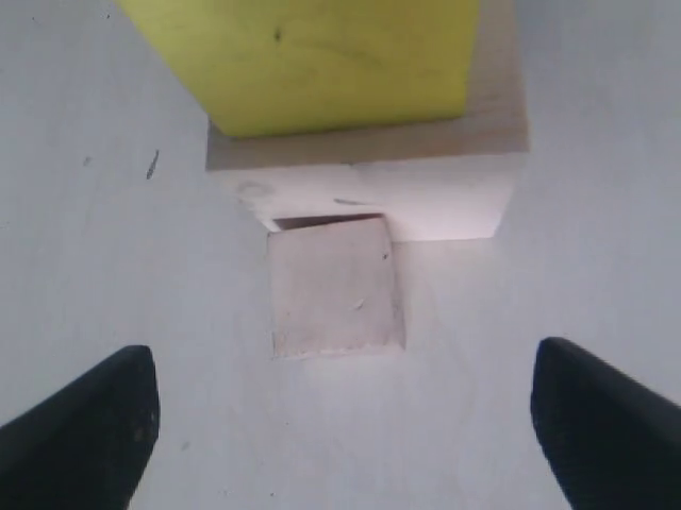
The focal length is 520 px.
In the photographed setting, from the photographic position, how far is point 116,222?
0.756 feet

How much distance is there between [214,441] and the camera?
0.20m

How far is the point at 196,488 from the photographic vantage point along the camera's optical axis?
193 millimetres

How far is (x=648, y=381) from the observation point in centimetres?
17.5

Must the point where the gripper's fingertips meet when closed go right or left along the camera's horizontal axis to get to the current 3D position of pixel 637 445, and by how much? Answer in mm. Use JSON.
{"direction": "right", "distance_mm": 45}

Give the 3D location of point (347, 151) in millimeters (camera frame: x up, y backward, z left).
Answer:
(21, -131, -2)

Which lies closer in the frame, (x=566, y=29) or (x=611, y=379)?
(x=611, y=379)

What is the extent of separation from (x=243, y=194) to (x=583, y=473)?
10.7cm

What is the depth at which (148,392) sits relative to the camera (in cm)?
11.5

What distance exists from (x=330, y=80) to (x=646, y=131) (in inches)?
5.80

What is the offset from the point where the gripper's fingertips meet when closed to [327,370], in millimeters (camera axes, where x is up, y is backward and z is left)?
(-17, -76, 6)

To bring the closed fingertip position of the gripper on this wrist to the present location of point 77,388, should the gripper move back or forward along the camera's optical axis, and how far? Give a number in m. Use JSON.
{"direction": "back", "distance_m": 0.025}

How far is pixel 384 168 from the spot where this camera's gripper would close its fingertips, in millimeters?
53

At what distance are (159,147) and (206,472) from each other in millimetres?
138

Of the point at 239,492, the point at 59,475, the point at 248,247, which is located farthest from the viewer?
the point at 248,247

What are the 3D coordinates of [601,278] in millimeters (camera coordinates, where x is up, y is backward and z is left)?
(-16, -187, -93)

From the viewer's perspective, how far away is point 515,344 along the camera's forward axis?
0.19m

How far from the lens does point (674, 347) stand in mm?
177

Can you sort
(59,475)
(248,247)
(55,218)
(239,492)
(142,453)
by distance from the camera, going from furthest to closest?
(55,218)
(248,247)
(239,492)
(142,453)
(59,475)

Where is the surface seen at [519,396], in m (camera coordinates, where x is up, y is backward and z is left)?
(-0.056, -0.181, -0.062)

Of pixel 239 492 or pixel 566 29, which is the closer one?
pixel 239 492

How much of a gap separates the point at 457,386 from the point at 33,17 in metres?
0.27

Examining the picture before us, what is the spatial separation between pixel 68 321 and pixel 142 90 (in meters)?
0.11

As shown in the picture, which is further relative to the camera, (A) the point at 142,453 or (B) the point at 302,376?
(B) the point at 302,376

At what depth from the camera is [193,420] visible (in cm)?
20.0

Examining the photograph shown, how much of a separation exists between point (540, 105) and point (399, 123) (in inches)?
4.15

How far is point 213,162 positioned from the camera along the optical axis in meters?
0.14
